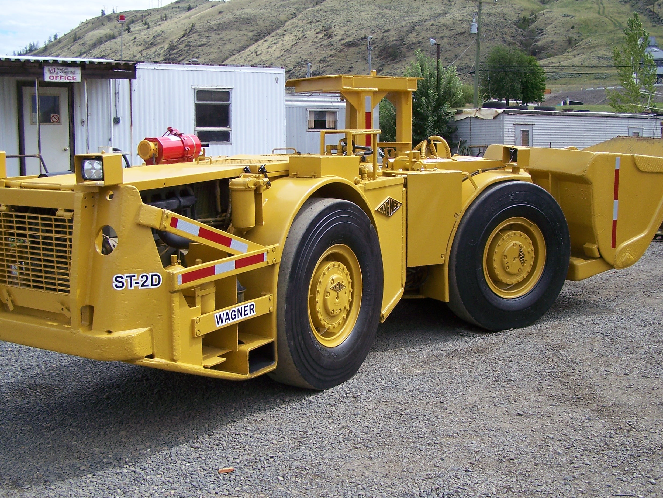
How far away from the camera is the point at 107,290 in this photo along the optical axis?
3.92 metres

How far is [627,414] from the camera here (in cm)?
473

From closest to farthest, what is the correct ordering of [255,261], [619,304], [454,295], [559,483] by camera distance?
[559,483], [255,261], [454,295], [619,304]

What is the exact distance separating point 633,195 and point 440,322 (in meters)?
2.43

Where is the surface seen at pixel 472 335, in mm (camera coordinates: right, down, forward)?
(1295, 801, 6577)

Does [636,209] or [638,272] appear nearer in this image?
[636,209]

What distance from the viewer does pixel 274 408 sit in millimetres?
4839

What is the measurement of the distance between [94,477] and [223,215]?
1.91 m

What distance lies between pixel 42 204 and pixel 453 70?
102ft

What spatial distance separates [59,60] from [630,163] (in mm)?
10763

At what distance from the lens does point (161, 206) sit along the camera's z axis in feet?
14.1

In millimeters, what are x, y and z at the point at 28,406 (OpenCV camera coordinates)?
(-2061, 1075, 4900)

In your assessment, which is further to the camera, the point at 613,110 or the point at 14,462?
the point at 613,110

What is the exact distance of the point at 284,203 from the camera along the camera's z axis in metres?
4.82

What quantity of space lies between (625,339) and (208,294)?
399cm

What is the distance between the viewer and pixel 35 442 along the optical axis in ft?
14.2

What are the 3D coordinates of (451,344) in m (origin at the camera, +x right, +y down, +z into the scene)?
(1.06, 0.84, 6.30)

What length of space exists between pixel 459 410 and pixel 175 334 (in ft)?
6.55

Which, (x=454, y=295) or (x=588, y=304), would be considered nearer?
(x=454, y=295)

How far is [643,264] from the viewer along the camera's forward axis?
32.8 ft

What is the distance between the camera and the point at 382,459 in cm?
409

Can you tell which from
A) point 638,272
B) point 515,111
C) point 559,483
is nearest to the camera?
point 559,483

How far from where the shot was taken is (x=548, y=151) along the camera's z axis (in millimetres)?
7510
